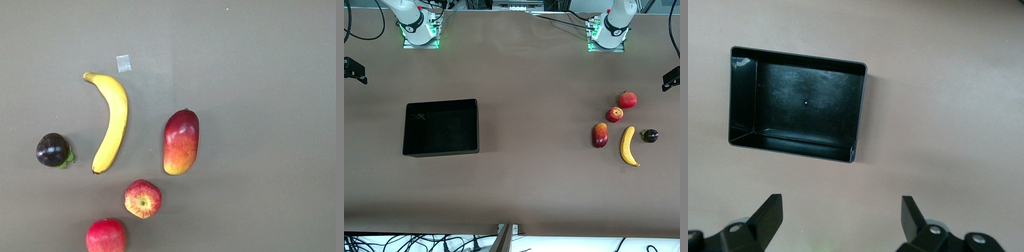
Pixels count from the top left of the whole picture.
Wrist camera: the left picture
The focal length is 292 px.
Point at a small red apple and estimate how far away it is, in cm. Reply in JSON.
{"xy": [142, 199], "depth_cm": 52.3}
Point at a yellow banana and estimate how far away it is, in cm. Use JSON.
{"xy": [111, 120], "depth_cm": 53.4}
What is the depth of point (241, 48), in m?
0.541
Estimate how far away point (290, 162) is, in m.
0.572
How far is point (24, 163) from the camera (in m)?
0.577
